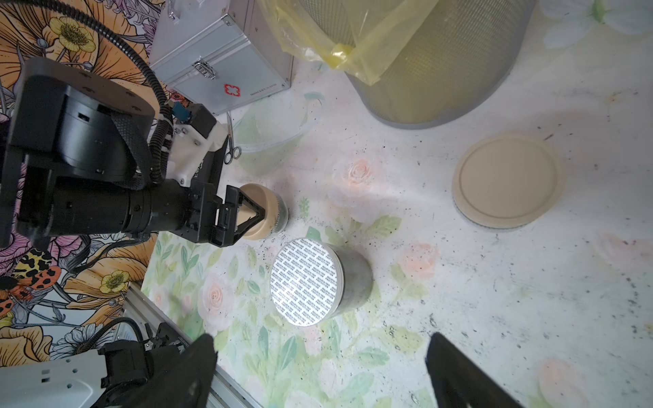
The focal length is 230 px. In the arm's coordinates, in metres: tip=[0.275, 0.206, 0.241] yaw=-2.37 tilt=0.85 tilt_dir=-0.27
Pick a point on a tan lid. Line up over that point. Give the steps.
Tan lid: at (508, 179)
Going straight down, the gripper lands at: (412, 298)
Gap right in the image ≈ 0.102 m
Gap up in the image ≈ 0.106 m
Image right, in the arm's axes = (cos(yaw), sin(yaw)) = (cos(-2.37), sin(-2.37)) = (-0.717, -0.697)
Image up, in the arm's axes = (-sin(yaw), cos(yaw)) = (0.697, -0.717)
Move = gap right * image right + gap up * image up = 0.102 * (-0.717, -0.697) + 0.106 * (0.697, -0.717) = (0.001, -0.147) m
Goal = tip + move = (0.275, 0.206) + (0.001, -0.147) = (0.276, 0.059) m
Length of the move = sqrt(0.001^2 + (-0.147)^2) = 0.147 m
Lined up already (within 0.02 m)? 0.147 >= 0.02, so no
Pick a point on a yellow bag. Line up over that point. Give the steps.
Yellow bag: at (384, 21)
Going straight down, the gripper lands at: (412, 298)
Gap right in the image ≈ 0.026 m (measured parallel to the ground, though from here the point appears left of the landing spot)
Gap up in the image ≈ 0.191 m
Image right, in the arm's axes = (cos(yaw), sin(yaw)) = (cos(-2.37), sin(-2.37)) = (-0.717, -0.697)
Image up, in the arm's axes = (-sin(yaw), cos(yaw)) = (0.697, -0.717)
Move = gap right * image right + gap up * image up = 0.026 * (-0.717, -0.697) + 0.191 * (0.697, -0.717) = (0.114, -0.155) m
Goal = tip + move = (0.275, 0.206) + (0.114, -0.155) = (0.389, 0.051) m
Length of the move = sqrt(0.114^2 + (-0.155)^2) = 0.192 m
Lined up already (within 0.02 m)? 0.192 >= 0.02, so no
